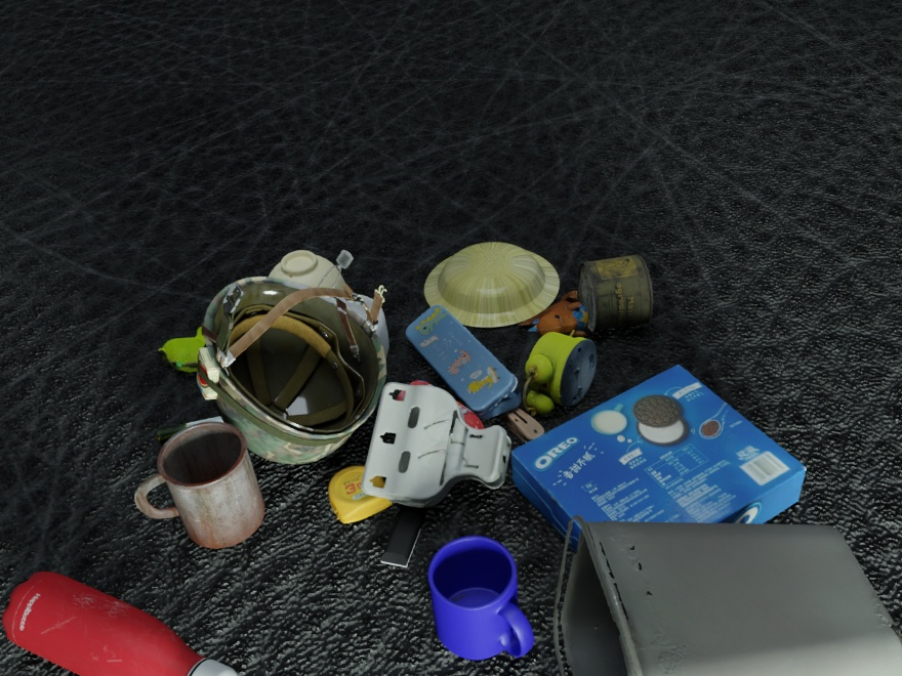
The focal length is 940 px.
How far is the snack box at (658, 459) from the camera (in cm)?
98.5
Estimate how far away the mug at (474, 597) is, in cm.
86.3
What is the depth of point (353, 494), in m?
0.99
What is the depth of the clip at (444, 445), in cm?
98.9
